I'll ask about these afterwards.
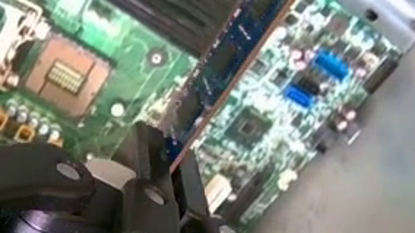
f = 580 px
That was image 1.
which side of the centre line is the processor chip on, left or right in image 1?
left
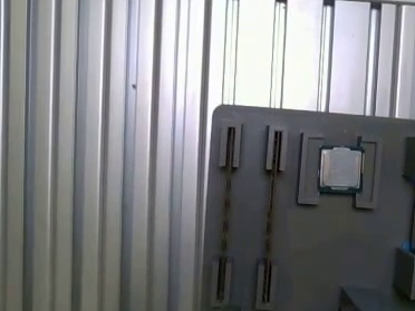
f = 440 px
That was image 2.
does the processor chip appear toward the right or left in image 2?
right
